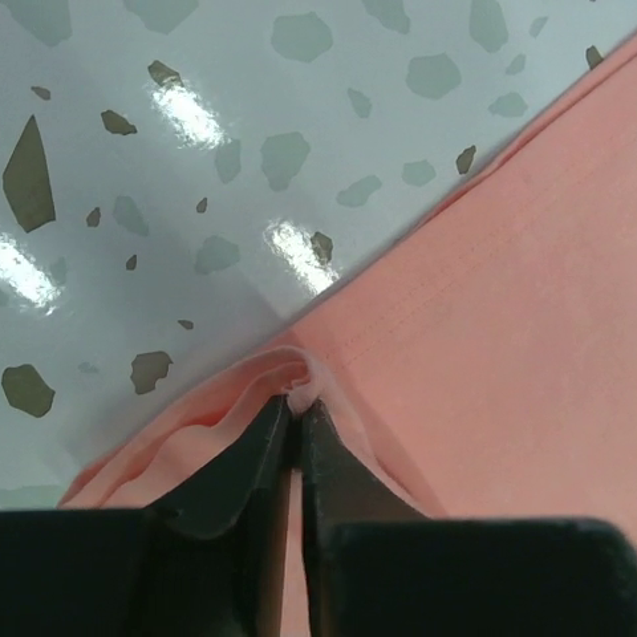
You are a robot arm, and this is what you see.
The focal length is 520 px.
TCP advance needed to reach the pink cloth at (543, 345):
5 cm
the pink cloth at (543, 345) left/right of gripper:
right
